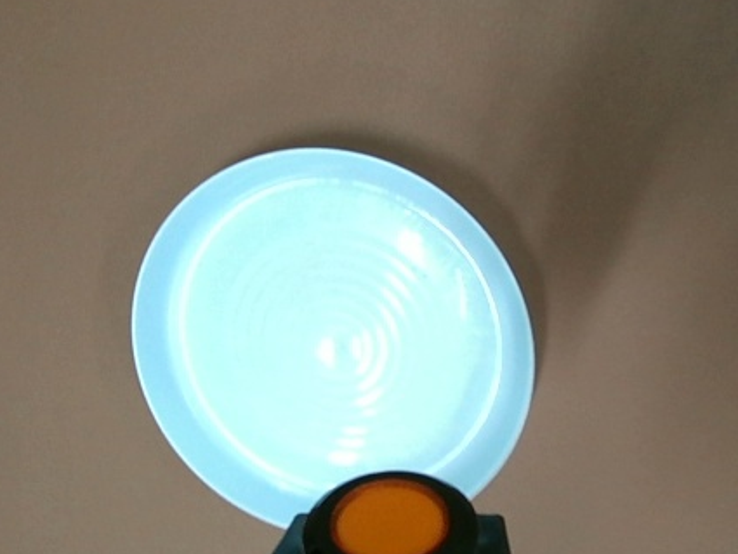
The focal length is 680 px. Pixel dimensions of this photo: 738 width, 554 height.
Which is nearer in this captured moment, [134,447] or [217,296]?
[217,296]

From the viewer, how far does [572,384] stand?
0.984 feet

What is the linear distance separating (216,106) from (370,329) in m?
0.120

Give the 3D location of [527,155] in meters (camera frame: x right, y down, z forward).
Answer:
(0.067, -0.051, 0.283)

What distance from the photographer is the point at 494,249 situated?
28.0cm

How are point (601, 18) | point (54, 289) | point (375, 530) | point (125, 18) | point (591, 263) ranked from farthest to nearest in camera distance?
point (54, 289) > point (125, 18) > point (591, 263) > point (601, 18) > point (375, 530)

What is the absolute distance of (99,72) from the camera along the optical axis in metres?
0.318

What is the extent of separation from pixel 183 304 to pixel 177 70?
105mm

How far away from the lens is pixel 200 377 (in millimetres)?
334

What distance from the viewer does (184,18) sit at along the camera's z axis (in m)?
0.304

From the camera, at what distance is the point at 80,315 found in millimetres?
349

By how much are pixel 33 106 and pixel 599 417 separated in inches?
11.71

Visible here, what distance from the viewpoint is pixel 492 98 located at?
0.282m

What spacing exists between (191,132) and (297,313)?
9.3 centimetres

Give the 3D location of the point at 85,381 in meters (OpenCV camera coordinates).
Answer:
(-0.144, 0.054, 0.358)

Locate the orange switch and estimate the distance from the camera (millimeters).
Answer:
[389, 525], 130 millimeters

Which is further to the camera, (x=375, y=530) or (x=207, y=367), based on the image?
(x=207, y=367)

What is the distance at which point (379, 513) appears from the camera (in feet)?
0.439
